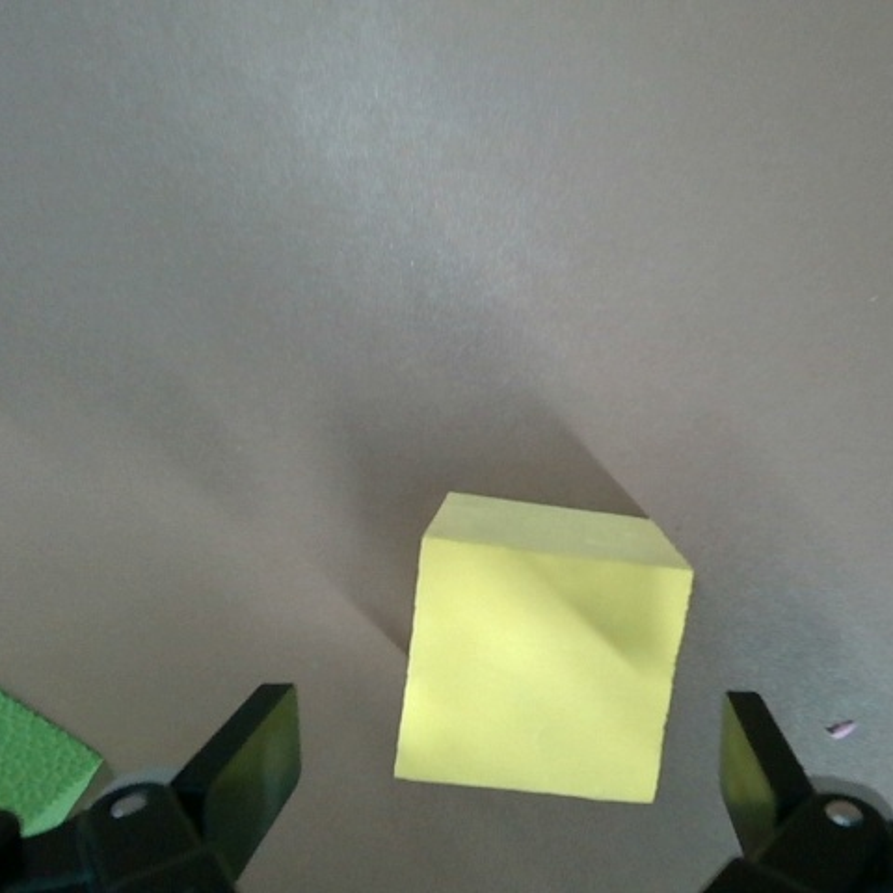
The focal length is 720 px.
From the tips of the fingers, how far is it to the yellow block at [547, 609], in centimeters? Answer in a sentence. The separation between the fingertips and the yellow block at [547, 609] measures 2.8 cm.
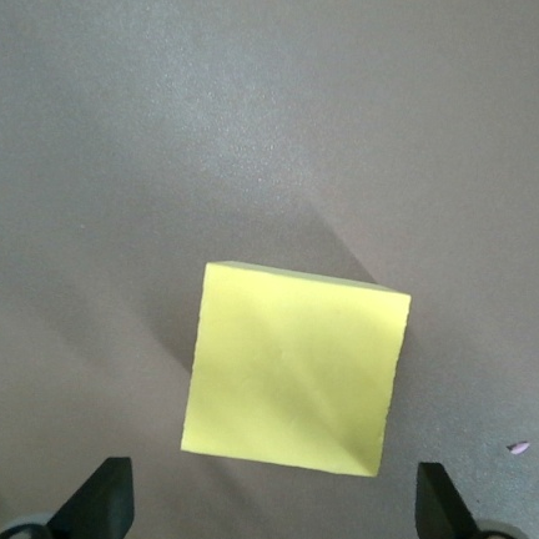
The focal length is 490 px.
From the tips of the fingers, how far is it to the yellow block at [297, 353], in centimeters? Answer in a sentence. The separation between the fingertips and the yellow block at [297, 353] measures 5.0 cm.
